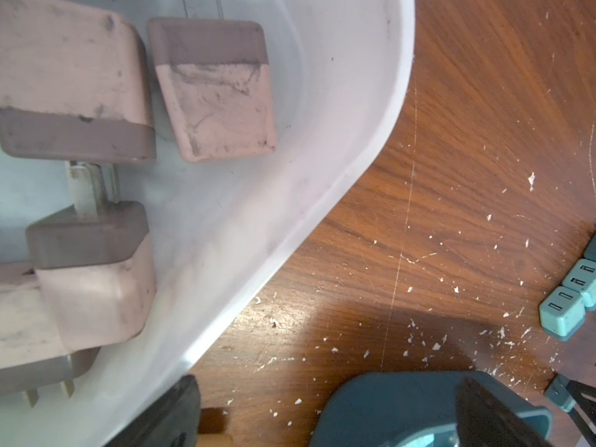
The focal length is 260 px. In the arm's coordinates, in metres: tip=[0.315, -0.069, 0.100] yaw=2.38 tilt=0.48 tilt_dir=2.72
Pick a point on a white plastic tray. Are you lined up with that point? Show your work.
White plastic tray: at (234, 214)
Spot straight below the gripper: (268, 275)
Error right in the picture ≈ -0.017 m
Error up in the picture ≈ 0.041 m
Picture right, in the arm's axes = (cos(yaw), sin(yaw)) = (cos(2.38), sin(2.38)) = (-0.724, 0.690)
Picture up, in the arm's axes = (-sin(yaw), cos(yaw)) = (-0.690, -0.724)
Move = error right × picture right + error up × picture up = -0.017 × (-0.724, 0.690) + 0.041 × (-0.690, -0.724) = (-0.016, -0.041) m
Goal = tip + move = (0.315, -0.069) + (-0.016, -0.041) = (0.299, -0.110) m
Distance to move = √((-0.016)² + (-0.041)²) = 0.044 m
Lined up (within 0.02 m)? 0.044 ≥ 0.02, so no
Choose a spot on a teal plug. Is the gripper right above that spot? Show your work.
Teal plug: at (587, 278)
Spot straight below the gripper: (268, 275)
Error right in the picture ≈ 0.353 m
Error up in the picture ≈ -0.069 m
Picture right, in the arm's axes = (cos(yaw), sin(yaw)) = (cos(2.38), sin(2.38)) = (-0.724, 0.690)
Picture up, in the arm's axes = (-sin(yaw), cos(yaw)) = (-0.690, -0.724)
Move = error right × picture right + error up × picture up = 0.353 × (-0.724, 0.690) + (-0.069) × (-0.690, -0.724) = (-0.208, 0.294) m
Goal = tip + move = (0.315, -0.069) + (-0.208, 0.294) = (0.107, 0.225) m
Distance to move = √((-0.208)² + 0.294²) = 0.360 m
Lined up (within 0.02 m)? 0.360 ≥ 0.02, so no
